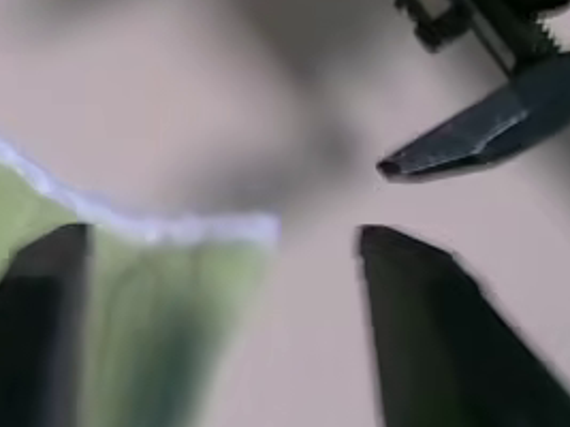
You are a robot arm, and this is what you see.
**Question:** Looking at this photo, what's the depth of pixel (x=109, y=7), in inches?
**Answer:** Approx. 9.7 inches.

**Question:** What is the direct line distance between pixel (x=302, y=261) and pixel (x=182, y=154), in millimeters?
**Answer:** Approx. 46 millimeters.

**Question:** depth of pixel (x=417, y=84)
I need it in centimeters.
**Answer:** Approx. 31.4 centimeters.

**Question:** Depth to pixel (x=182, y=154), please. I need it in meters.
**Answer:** Approx. 0.236 meters.

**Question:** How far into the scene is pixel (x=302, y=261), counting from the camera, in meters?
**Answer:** Approx. 0.243 meters.

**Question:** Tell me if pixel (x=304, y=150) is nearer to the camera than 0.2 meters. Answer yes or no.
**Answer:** No.

